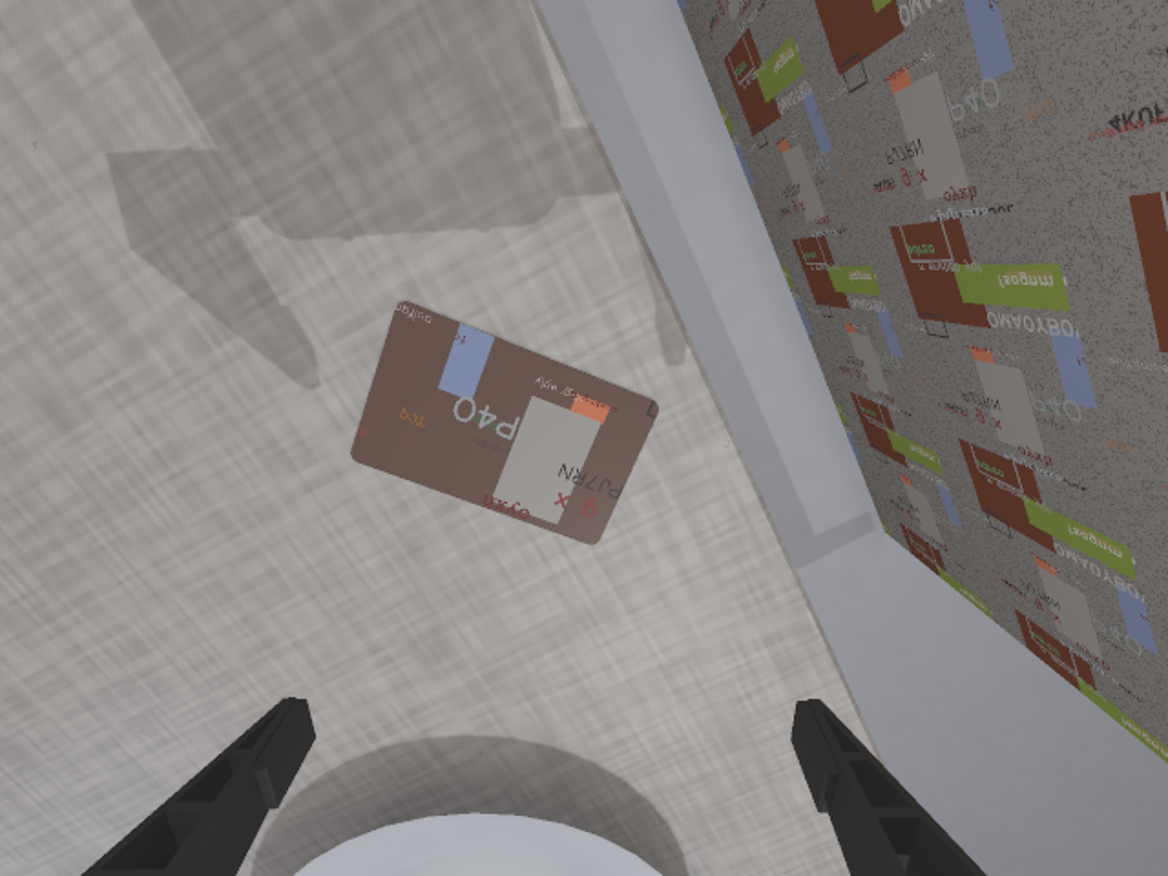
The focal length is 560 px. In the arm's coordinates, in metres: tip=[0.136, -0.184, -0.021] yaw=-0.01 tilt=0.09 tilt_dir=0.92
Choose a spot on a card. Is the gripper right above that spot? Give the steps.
Card: at (500, 426)
Spot straight below the gripper: (555, 541)
Offset right in the image ≈ -0.015 m
Offset up in the image ≈ 0.042 m
Image right, in the arm's axes = (cos(yaw), sin(yaw)) = (cos(-0.01), sin(-0.01)) = (1.000, -0.010)
Image up, in the arm's axes = (-sin(yaw), cos(yaw)) = (0.010, 1.000)
Move = offset right · image right + offset up · image up = -0.015 · (1.000, -0.010) + 0.042 · (0.010, 1.000) = (-0.015, 0.042) m
Goal = tip + move = (0.136, -0.184) + (-0.015, 0.042) = (0.121, -0.142) m
Length of the move = √((-0.015)² + 0.042²) = 0.045 m
Lined up (within 0.02 m)? 0.045 ≥ 0.02, so no
